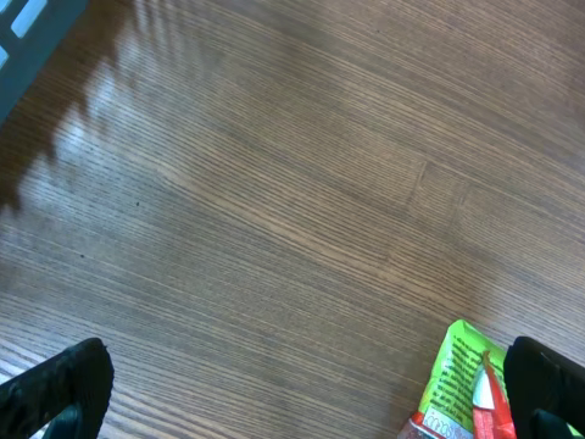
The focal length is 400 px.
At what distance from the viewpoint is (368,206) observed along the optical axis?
275 millimetres

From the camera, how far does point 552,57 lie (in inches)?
12.30

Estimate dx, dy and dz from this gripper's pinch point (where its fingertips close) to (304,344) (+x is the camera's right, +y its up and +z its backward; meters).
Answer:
(0.004, -0.047, -0.162)

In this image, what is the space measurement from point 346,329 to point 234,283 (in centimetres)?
8.0

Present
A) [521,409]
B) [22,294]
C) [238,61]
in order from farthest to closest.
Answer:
[238,61]
[22,294]
[521,409]

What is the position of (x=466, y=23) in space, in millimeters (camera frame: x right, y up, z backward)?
(138, 155, -305)

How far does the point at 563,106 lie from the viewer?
308 millimetres

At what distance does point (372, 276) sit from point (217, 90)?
6.47 inches

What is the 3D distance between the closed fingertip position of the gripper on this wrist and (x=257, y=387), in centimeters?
17.3

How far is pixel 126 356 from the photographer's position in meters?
0.242

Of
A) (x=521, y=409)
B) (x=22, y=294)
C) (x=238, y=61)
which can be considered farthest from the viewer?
(x=238, y=61)

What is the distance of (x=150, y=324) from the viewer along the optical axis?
0.247m

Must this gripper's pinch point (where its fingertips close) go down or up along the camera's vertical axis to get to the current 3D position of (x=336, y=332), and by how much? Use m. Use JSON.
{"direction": "down", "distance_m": 0.041}

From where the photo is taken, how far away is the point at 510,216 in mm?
289

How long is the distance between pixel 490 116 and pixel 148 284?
27.5cm

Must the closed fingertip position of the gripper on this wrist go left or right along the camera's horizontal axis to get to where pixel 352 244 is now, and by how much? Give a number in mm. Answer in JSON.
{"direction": "right", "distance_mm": 38}

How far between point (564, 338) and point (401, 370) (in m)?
0.132

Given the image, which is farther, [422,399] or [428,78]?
[428,78]

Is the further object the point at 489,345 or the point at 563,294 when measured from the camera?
the point at 563,294

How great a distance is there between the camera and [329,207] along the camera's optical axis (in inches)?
10.67

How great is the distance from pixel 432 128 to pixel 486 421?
0.201 m

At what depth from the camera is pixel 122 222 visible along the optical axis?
0.252 meters

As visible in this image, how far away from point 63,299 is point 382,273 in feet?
0.659

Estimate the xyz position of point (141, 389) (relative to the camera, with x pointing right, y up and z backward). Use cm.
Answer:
(-9.0, -10.2, -24.1)

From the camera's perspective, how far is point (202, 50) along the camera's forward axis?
10.75 inches

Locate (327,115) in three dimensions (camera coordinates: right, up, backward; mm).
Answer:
(25, 74, -279)
